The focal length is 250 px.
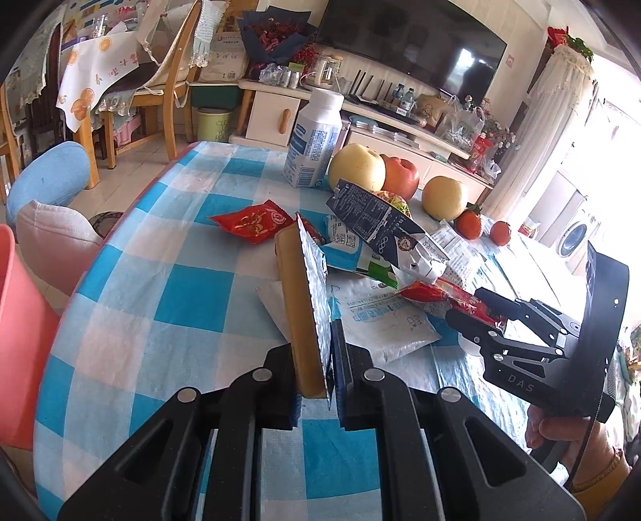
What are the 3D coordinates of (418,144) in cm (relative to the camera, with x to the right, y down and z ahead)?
(58.4, -72.8, 128.5)

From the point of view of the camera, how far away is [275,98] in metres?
1.034

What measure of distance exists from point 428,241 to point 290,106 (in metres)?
1.239

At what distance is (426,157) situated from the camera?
1.308m

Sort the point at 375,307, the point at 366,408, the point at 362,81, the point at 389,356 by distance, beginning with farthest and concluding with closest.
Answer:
the point at 362,81
the point at 375,307
the point at 389,356
the point at 366,408

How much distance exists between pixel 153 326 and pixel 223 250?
94 millimetres

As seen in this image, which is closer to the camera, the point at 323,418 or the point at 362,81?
the point at 323,418

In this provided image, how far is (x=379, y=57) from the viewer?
1067 millimetres

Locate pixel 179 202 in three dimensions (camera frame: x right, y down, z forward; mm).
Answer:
(-158, -69, 234)

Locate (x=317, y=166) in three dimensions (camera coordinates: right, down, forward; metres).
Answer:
(-0.006, -0.128, 0.303)

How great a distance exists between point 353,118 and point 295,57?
50.7 cm

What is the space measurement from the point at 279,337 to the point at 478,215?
0.385 meters

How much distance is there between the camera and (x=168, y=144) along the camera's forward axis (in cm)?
95.6

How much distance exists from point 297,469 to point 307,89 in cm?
142.0

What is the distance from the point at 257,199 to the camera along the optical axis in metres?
0.276

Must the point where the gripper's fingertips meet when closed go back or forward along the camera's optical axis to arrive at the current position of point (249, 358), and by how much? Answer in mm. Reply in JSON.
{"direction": "forward", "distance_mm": 22}

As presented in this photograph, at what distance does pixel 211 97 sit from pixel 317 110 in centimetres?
123.8

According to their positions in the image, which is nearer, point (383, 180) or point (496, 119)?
point (383, 180)

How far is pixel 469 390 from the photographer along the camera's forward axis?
17.8 cm

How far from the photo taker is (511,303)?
179 millimetres

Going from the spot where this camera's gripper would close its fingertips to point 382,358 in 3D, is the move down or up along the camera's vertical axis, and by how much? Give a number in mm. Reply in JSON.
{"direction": "down", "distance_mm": 30}

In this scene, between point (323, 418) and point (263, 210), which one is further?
point (263, 210)

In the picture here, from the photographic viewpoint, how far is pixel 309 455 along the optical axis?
0.387 ft

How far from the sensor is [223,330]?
0.160m

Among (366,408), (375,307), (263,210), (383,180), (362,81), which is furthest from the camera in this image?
(362,81)

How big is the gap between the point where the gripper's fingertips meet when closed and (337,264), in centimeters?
7.2

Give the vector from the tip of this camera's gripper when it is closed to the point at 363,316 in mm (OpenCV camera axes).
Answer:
(31, 5, 54)
